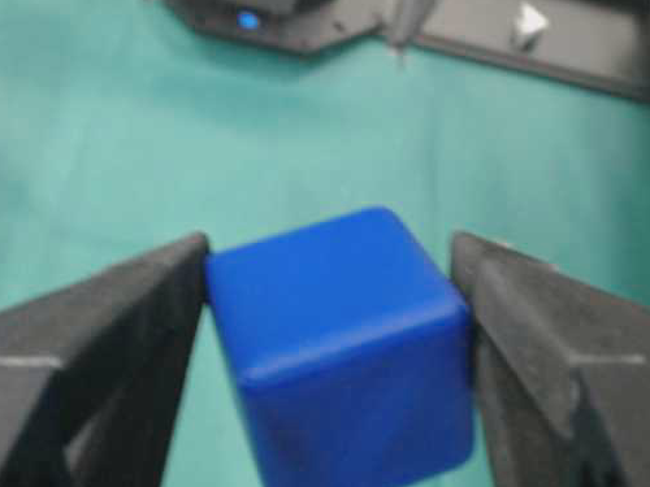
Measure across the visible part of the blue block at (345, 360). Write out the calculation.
Actual size ≈ 3.5 cm
Edges: (238, 392), (469, 324)
Size in the image = √((469 - 238)² + (392 - 324)²) = 241 px
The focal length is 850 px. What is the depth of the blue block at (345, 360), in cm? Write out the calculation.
Depth = focal length · actual size / size in the image = 850 · 3.5 / 241 = 12.3 cm
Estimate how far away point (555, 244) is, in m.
0.57
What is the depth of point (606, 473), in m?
0.09
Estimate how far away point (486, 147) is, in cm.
60.4
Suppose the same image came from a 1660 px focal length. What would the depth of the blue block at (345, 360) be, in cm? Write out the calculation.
Depth = focal length · actual size / size in the image = 1660 · 3.5 / 241 = 24.1 cm
